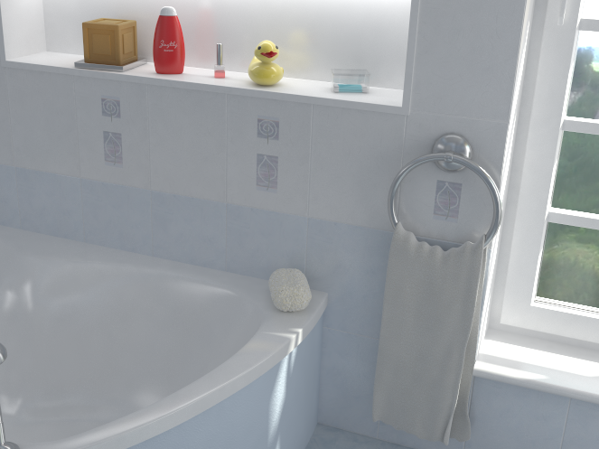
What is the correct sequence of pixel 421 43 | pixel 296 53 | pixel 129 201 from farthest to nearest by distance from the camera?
pixel 129 201 > pixel 296 53 > pixel 421 43

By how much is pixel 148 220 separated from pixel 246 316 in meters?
0.46

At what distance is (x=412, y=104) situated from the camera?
2.03 metres

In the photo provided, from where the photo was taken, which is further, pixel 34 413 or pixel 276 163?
pixel 34 413

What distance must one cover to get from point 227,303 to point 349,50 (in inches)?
31.3

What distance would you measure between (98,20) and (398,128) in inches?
39.0

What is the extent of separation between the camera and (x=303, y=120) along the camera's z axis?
2148mm

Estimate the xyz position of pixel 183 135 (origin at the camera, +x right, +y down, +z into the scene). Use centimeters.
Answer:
(-33, -26, 230)

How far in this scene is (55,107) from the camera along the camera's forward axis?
2.43m

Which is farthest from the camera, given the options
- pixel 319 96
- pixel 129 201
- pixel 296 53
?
pixel 129 201

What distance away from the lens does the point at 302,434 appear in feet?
7.50

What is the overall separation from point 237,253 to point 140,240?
0.33 meters

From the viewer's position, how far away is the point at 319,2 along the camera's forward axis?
7.30 ft

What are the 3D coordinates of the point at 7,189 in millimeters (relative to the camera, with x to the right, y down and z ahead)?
(-960, -116, 2610)

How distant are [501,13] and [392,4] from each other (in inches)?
14.4

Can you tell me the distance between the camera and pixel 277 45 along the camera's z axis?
2310mm

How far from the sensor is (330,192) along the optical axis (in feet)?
7.18

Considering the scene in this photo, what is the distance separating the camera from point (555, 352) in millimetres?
2258

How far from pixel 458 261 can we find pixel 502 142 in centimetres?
32

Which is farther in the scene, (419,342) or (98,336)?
(98,336)

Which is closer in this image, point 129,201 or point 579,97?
point 579,97

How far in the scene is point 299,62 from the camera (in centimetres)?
230

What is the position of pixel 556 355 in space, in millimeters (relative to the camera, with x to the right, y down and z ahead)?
(715, 364, 2244)
